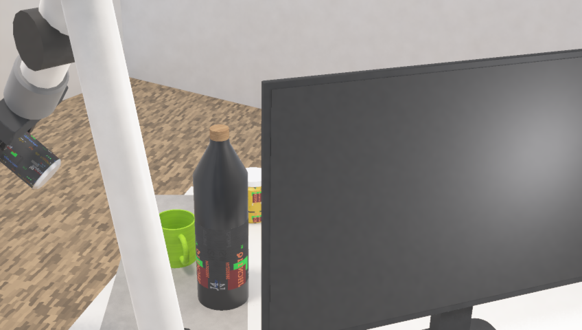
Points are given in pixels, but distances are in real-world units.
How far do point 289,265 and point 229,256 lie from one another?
28.2cm

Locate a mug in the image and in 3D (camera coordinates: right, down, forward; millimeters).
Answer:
(180, 237), at (-197, 129, 1321)

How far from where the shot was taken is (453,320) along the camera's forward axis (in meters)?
1.10

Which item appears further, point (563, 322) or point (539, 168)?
point (563, 322)

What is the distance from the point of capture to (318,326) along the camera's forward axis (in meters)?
1.00

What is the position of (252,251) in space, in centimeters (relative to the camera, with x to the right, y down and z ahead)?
(-7.4, 16.4, 141.7)

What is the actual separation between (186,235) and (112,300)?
6.78 inches

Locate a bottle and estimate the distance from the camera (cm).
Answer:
(221,224), 117.4 cm

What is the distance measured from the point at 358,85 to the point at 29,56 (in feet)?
1.20

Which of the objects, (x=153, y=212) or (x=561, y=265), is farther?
(x=561, y=265)

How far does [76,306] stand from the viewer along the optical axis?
8.227ft

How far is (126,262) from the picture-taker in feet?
2.66

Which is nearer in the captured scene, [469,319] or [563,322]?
[469,319]

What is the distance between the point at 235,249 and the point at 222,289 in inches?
2.99

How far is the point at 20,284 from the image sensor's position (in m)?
2.61

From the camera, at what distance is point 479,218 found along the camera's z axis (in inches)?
40.10

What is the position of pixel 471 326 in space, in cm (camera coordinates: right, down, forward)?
(29.2, 26.0, 120.4)

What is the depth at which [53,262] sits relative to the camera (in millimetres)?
2745

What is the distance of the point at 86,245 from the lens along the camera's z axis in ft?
9.39
